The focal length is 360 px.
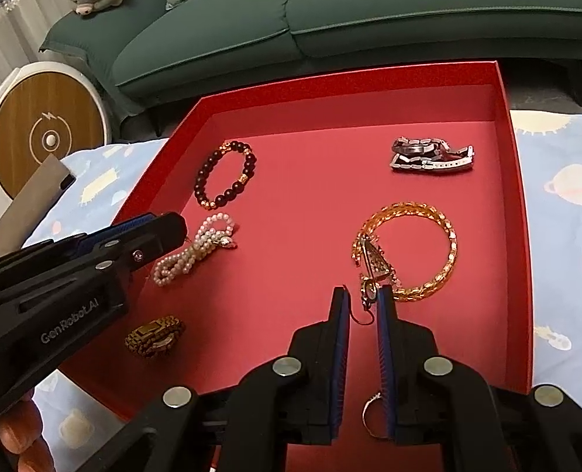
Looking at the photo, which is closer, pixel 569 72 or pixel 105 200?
pixel 105 200

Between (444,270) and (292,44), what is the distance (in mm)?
752

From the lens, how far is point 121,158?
40.2cm

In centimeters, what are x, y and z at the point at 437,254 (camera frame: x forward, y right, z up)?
(17.5, 7.5, -1.0)

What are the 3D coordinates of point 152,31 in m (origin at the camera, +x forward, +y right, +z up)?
(0.958, -0.476, 0.625)

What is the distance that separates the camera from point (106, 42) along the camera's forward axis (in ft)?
3.324

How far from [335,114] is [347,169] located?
0.163 ft

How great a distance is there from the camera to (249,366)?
0.593 ft

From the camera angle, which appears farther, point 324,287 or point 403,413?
point 324,287

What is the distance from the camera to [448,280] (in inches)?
6.47

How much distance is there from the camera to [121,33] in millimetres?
1038

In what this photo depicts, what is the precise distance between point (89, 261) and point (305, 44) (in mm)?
762

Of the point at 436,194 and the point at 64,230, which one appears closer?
the point at 436,194

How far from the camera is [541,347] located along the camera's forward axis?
4.91 inches

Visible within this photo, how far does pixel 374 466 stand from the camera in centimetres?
12.8

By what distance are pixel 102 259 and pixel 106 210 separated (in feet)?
0.807

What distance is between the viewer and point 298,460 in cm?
14.2
